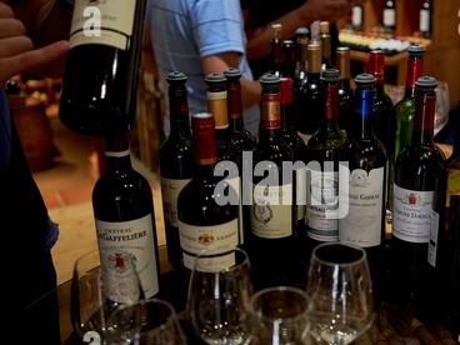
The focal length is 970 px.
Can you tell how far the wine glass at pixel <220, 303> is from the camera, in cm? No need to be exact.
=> 109 cm
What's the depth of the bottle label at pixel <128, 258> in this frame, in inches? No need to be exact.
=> 44 in
